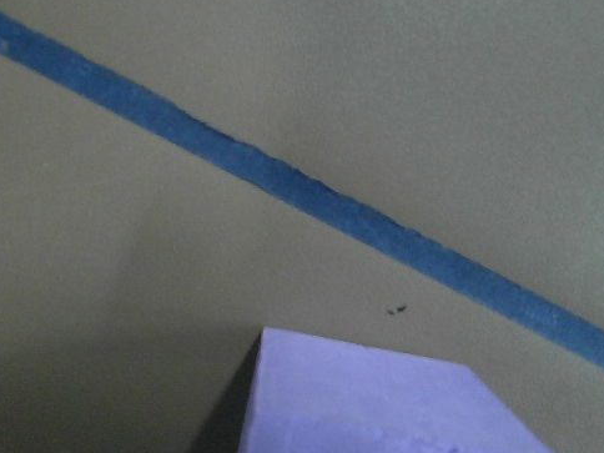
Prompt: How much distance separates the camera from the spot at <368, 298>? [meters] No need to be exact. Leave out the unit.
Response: 0.16

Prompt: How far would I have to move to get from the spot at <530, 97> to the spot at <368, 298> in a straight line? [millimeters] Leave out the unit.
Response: 72

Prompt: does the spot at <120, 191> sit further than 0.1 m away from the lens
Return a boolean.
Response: True

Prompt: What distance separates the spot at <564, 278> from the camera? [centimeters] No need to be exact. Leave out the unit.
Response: 16

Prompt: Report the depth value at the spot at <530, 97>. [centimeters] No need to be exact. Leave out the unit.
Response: 16

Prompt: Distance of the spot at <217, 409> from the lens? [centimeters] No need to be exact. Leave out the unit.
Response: 16

